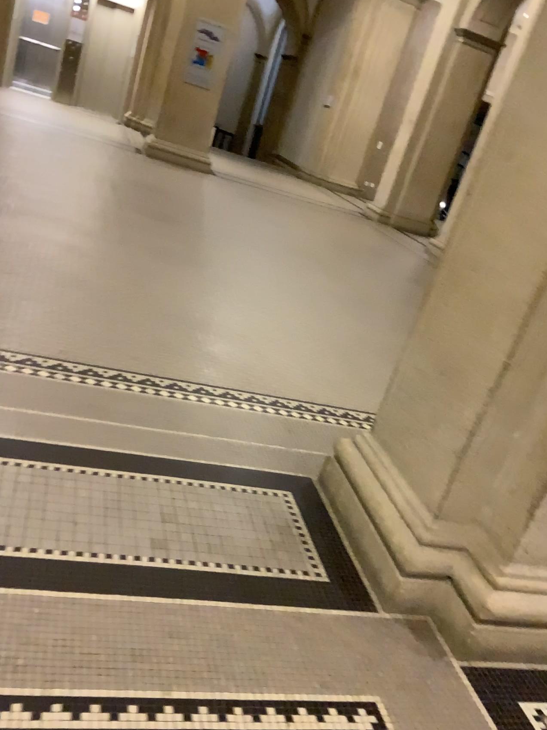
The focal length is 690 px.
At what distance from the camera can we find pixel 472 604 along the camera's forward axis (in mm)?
1964

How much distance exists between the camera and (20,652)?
153cm

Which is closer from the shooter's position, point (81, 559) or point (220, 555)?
point (81, 559)

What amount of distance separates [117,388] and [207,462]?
0.61m

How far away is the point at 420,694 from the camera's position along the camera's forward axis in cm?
175

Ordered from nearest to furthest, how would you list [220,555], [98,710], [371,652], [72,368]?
[98,710] → [371,652] → [220,555] → [72,368]

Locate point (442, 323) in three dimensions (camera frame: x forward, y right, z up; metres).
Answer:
(2.15, 0.53, 0.13)

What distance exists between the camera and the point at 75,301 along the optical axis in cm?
375

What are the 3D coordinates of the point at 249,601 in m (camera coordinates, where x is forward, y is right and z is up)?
(1.90, -0.07, -0.66)

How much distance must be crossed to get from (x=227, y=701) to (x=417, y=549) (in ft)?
2.52

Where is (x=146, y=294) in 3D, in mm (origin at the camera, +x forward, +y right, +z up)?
(4209, -780, 431)

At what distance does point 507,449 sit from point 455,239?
665 millimetres

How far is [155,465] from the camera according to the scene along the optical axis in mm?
2412

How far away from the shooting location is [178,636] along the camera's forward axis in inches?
67.2

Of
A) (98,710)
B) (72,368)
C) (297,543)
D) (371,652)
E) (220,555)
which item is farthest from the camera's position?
(72,368)

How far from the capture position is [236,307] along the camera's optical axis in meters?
4.47

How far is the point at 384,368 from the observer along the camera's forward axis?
4.22m

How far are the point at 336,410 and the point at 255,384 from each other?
416 mm

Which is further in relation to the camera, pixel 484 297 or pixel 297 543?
pixel 297 543

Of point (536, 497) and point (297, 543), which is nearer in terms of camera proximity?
point (536, 497)

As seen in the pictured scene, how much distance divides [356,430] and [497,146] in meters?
1.18

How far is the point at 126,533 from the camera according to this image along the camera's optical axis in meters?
2.03

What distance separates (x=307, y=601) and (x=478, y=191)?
4.30 ft
